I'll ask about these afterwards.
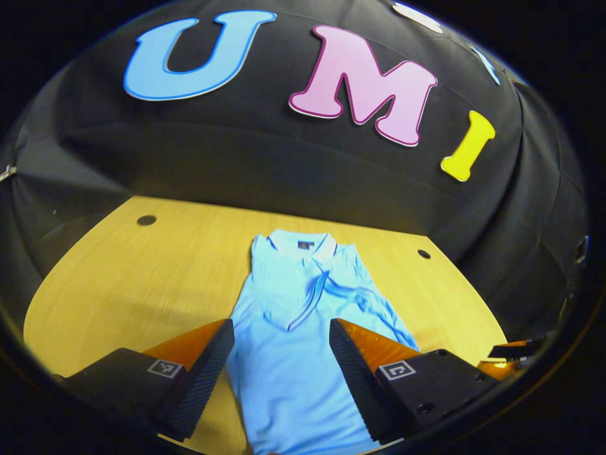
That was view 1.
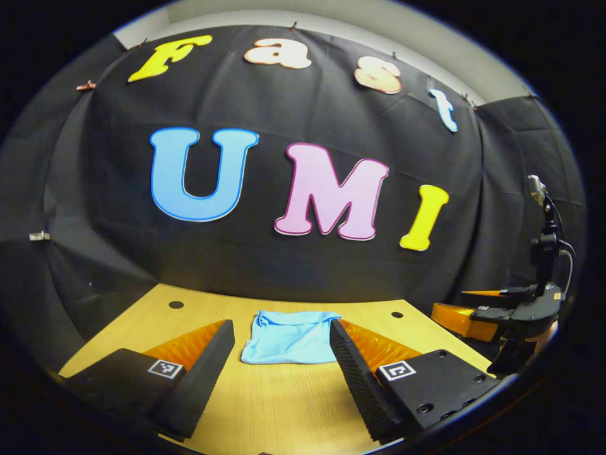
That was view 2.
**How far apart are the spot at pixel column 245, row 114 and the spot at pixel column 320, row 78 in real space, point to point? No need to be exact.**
302 mm.

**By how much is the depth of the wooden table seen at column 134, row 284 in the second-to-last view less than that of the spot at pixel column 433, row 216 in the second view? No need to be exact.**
455 mm.

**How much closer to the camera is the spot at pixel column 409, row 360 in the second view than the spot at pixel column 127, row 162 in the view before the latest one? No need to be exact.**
286 mm.

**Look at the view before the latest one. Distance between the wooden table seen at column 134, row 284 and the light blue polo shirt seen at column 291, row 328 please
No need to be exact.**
271 mm.

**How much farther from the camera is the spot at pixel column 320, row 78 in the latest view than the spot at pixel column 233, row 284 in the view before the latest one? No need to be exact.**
198 mm.

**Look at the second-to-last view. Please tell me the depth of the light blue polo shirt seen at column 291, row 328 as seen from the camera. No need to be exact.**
261 mm.

